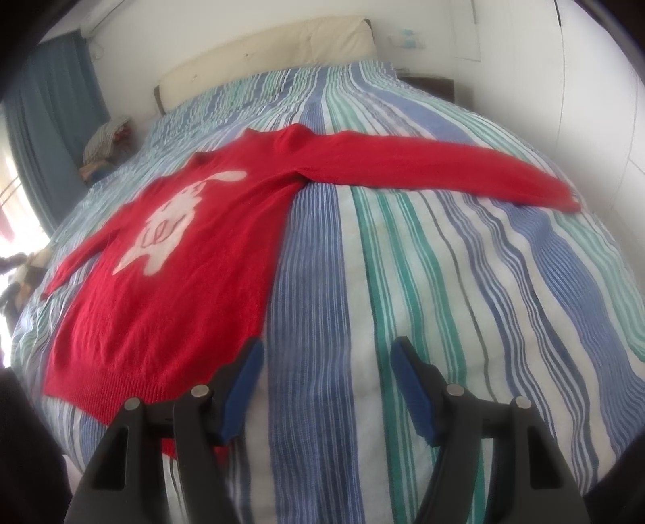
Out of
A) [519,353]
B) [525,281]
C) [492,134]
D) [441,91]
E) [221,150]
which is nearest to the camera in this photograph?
[519,353]

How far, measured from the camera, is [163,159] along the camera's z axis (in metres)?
0.598

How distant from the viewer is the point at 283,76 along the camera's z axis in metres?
1.063

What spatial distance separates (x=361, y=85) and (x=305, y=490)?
107.5 cm

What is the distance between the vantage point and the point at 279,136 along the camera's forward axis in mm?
354

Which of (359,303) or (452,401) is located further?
(359,303)

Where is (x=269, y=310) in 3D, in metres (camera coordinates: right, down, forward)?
(-0.035, 0.021, 0.155)

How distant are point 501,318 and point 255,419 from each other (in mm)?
152

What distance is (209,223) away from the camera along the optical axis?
0.230 metres

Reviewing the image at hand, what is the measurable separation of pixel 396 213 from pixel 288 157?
0.586 ft

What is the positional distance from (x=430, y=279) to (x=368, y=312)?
1.78 inches

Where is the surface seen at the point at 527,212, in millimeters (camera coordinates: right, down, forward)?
(186, -60, 165)

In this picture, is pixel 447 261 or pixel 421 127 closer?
pixel 447 261

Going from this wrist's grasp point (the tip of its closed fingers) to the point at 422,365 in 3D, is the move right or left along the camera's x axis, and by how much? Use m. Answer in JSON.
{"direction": "right", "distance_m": 0.038}

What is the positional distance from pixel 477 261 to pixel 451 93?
1.563 m

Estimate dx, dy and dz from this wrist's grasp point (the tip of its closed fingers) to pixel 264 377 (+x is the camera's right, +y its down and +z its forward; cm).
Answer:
(-3.5, 2.0, 0.1)

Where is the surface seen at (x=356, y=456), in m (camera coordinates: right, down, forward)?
(0.015, 0.084, 0.094)

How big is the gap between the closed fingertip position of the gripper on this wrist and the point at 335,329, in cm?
1.2

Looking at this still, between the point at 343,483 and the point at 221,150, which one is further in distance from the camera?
the point at 221,150

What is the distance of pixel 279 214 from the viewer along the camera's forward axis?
0.218m

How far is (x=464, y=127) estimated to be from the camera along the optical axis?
0.276 metres

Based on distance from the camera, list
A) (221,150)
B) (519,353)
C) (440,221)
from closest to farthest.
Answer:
(519,353) < (440,221) < (221,150)

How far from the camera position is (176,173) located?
0.397 meters

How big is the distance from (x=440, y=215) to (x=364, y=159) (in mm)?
121

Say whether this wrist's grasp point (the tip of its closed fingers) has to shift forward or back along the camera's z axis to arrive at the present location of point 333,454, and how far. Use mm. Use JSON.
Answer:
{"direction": "back", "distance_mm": 32}

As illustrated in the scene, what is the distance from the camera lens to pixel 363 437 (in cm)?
9.8

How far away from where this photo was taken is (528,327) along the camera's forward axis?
10.8 cm
